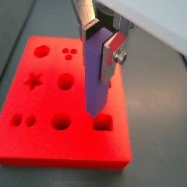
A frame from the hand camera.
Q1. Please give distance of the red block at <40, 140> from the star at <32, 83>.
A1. Around 10.9 cm, point to point.

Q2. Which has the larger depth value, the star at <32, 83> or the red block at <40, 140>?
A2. The star is deeper.

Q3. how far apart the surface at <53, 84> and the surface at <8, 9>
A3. Looks like 34.7 cm.

